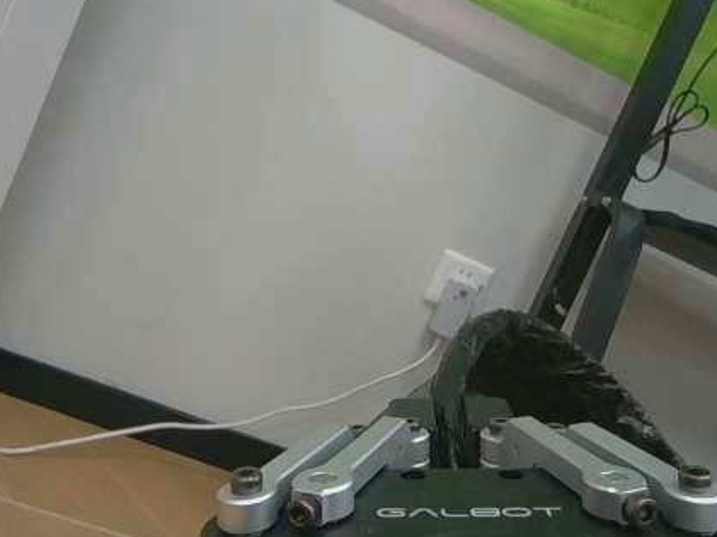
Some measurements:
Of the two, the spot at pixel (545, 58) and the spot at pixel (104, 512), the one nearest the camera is the spot at pixel (104, 512).
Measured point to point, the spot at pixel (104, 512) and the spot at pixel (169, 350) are 24.4 centimeters apart.
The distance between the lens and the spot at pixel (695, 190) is 102.7 centimeters.
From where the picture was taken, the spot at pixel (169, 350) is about 99.5 centimeters away.
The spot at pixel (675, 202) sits 102.8 centimeters from the camera.
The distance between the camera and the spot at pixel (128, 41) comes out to 92.4 centimeters.
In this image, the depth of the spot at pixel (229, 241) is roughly 97.9 centimeters.
